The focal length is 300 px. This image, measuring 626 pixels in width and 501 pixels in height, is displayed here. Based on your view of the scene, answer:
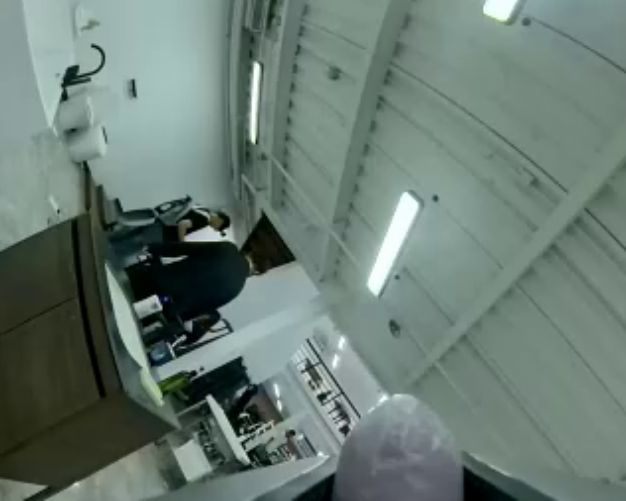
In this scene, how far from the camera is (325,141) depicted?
3.475m

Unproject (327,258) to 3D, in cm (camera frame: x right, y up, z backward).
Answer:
(18.8, -10.0, -394.0)

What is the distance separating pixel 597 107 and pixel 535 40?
529 millimetres

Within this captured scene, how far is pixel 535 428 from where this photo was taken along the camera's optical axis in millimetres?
1707

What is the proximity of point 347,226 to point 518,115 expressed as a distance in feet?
7.534

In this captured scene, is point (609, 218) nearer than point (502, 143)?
Yes

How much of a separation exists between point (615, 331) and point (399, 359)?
2.528 metres

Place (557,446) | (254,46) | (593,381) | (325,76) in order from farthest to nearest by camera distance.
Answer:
(254,46) > (325,76) > (557,446) > (593,381)

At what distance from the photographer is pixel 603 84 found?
38.58 inches

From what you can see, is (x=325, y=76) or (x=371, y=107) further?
(x=325, y=76)

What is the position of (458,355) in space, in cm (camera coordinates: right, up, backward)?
(130.7, -95.1, -237.5)

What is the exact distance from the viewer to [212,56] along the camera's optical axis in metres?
3.879

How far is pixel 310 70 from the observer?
3374mm

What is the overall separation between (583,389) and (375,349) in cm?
259.2

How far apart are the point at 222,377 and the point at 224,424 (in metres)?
1.395

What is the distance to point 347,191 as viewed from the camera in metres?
3.219

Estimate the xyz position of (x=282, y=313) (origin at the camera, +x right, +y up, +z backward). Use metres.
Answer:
(-0.392, -0.768, -3.692)

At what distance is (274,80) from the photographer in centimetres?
374.5

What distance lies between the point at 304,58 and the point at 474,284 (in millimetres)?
3177

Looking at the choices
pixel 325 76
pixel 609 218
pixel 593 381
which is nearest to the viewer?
pixel 609 218

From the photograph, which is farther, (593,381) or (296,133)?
(296,133)

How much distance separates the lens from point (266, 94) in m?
4.131

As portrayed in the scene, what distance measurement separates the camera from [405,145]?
94.23 inches
